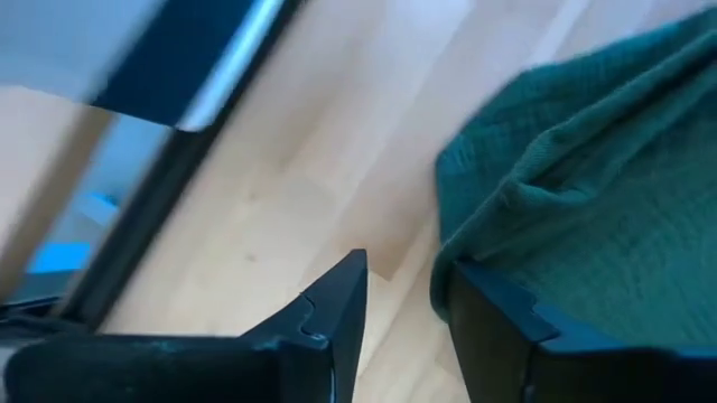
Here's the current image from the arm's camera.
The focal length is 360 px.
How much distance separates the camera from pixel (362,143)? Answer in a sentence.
That's 22.9 cm.
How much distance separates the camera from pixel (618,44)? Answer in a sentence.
That's 18.8 cm.
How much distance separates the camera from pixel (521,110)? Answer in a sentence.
That's 20.0 cm.
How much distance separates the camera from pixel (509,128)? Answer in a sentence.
That's 20.0 cm.
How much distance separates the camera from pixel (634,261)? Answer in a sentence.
That's 17.9 cm.
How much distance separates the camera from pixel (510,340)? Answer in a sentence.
That's 6.5 cm.
